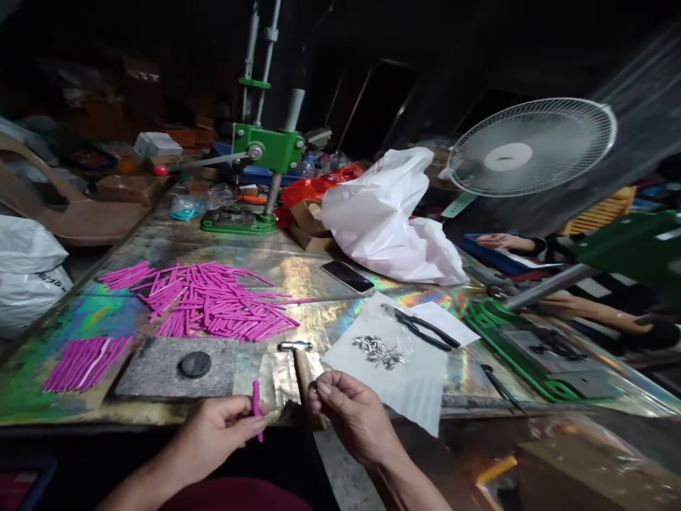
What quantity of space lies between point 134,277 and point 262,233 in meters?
0.445

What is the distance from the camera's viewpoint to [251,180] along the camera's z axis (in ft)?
3.126

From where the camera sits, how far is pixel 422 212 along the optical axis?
2553 mm

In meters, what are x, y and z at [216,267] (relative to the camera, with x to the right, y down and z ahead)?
(-0.325, 0.044, 0.523)

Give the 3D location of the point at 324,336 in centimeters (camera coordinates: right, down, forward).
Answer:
(-3.5, 22.1, 46.5)

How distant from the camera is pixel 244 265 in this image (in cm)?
58.1

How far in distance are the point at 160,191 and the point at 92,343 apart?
1168 mm

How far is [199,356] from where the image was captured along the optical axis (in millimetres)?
265

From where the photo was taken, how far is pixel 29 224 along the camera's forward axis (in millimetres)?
433

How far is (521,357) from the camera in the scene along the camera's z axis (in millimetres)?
593

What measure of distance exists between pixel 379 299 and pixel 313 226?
339 millimetres

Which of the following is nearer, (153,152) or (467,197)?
(153,152)

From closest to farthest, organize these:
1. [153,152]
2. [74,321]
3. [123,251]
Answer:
[74,321], [123,251], [153,152]

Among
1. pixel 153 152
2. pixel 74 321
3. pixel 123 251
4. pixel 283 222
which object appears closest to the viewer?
pixel 74 321

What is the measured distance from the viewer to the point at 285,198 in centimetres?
74.7

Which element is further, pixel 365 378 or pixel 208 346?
pixel 365 378

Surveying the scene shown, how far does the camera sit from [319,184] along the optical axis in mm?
773

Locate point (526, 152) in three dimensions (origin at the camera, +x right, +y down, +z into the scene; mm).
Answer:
(644, -509, 1104)

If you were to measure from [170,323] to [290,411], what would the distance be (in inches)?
11.07

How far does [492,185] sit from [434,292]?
0.884m

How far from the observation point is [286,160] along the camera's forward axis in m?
0.609

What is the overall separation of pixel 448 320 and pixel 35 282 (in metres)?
1.158

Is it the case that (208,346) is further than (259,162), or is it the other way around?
(259,162)
